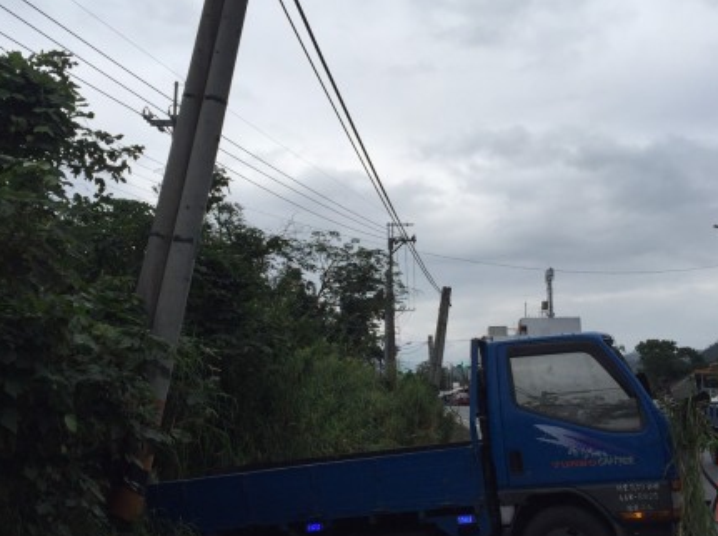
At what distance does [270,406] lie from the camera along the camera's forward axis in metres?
11.2

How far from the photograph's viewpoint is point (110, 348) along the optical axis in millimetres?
6456

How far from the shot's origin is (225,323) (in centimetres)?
1078

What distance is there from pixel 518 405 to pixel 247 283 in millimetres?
4513

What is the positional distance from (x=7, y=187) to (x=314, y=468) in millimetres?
3254

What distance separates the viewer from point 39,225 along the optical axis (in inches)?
201

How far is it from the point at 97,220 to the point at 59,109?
4.02 ft

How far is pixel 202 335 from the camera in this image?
34.9ft

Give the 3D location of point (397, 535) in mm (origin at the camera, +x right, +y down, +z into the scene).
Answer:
(309, 2156, 7433)

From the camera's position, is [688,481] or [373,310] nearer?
[688,481]

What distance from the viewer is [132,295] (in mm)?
7790

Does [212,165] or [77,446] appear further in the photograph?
[212,165]

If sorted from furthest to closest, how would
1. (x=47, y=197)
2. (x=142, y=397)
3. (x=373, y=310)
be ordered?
(x=373, y=310) > (x=142, y=397) > (x=47, y=197)

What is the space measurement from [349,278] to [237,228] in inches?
898

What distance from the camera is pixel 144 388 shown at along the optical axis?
21.7ft

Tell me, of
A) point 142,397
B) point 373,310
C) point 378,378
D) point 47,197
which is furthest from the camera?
point 373,310

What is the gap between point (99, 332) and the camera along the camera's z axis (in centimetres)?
641

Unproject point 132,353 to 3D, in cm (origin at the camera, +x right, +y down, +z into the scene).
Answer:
(-164, 62, 676)

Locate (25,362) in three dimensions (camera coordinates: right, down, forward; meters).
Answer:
(-1.98, 0.56, 5.58)

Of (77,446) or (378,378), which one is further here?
(378,378)

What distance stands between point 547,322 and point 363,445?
192 inches

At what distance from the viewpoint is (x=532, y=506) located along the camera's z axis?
24.2 ft

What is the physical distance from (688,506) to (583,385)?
1.25 metres
